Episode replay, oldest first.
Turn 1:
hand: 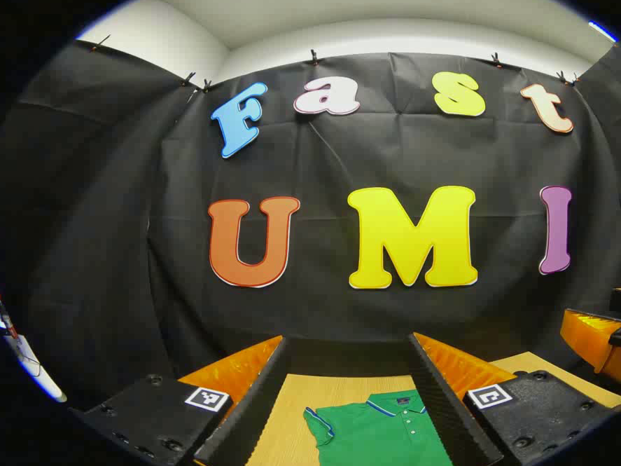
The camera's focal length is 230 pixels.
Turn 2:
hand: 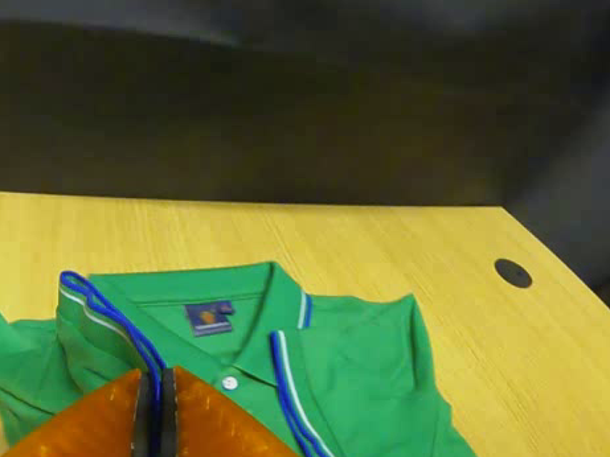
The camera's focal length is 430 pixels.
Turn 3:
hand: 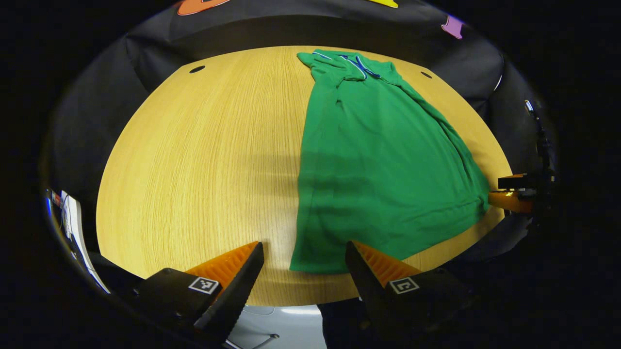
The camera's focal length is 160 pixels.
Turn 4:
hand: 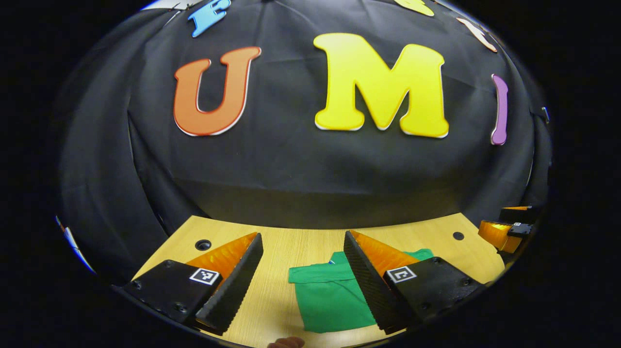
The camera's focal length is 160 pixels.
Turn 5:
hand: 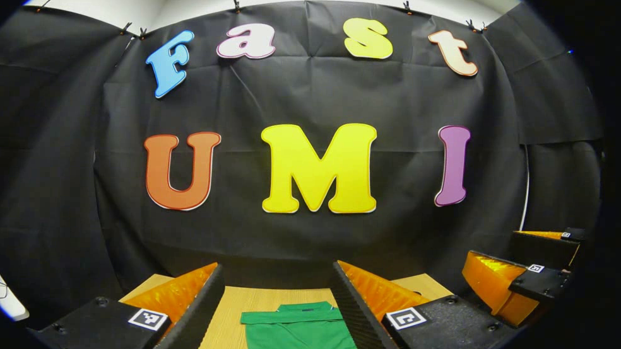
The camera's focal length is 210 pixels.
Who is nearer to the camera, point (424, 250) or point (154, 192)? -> Point (154, 192)
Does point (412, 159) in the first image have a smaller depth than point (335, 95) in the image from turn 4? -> No
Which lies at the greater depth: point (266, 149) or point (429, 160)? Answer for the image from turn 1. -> Point (266, 149)
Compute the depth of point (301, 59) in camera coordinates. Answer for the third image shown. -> 31.3 cm
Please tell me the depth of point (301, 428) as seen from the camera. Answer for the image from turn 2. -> 20.6 cm
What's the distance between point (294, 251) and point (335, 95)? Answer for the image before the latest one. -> 48.2 cm
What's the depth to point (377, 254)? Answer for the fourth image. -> 9.2 cm
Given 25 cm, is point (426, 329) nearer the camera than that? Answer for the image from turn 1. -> No
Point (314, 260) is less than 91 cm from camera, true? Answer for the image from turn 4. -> Yes
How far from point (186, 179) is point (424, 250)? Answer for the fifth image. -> 86.4 cm
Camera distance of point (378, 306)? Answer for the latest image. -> 7.3 cm
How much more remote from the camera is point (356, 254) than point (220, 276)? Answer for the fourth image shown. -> 4.4 cm
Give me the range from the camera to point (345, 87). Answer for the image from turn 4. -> 29.1 cm
